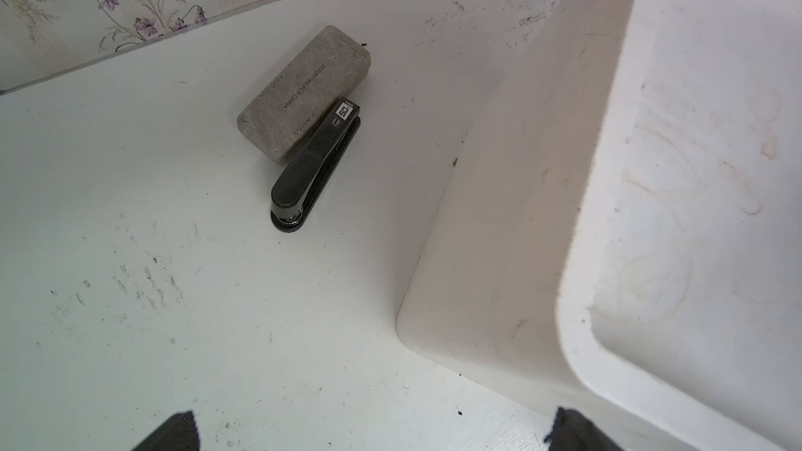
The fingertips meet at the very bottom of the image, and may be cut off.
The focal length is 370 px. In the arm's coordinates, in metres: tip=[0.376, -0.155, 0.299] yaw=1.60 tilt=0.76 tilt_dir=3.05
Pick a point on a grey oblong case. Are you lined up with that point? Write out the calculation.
Grey oblong case: at (304, 92)
Where the gripper would land if lowered vertically: (345, 364)
Offset right in the image ≈ -0.051 m
Offset up in the image ≈ 0.267 m
Image right, in the arm's axes = (cos(yaw), sin(yaw)) = (cos(1.60), sin(1.60)) = (-0.029, 1.000)
Image up, in the arm's axes = (-sin(yaw), cos(yaw)) = (-1.000, -0.029)
Move = offset right * image right + offset up * image up = -0.051 * (-0.029, 1.000) + 0.267 * (-1.000, -0.029) = (-0.266, -0.059) m
Target = tip + move = (0.376, -0.155) + (-0.266, -0.059) = (0.110, -0.214) m
Length of the move = sqrt((-0.266)^2 + (-0.059)^2) = 0.272 m
Lined up (within 0.02 m)? 0.272 >= 0.02, so no
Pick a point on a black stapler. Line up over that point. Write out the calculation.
Black stapler: at (313, 168)
Where the gripper would land if lowered vertically: (345, 364)
Offset right in the image ≈ -0.037 m
Offset up in the image ≈ 0.174 m
Image right, in the arm's axes = (cos(yaw), sin(yaw)) = (cos(1.60), sin(1.60)) = (-0.029, 1.000)
Image up, in the arm's axes = (-sin(yaw), cos(yaw)) = (-1.000, -0.029)
Move = offset right * image right + offset up * image up = -0.037 * (-0.029, 1.000) + 0.174 * (-1.000, -0.029) = (-0.173, -0.042) m
Target = tip + move = (0.376, -0.155) + (-0.173, -0.042) = (0.203, -0.197) m
Length of the move = sqrt((-0.173)^2 + (-0.042)^2) = 0.178 m
Lined up already (within 0.02 m)? 0.178 >= 0.02, so no
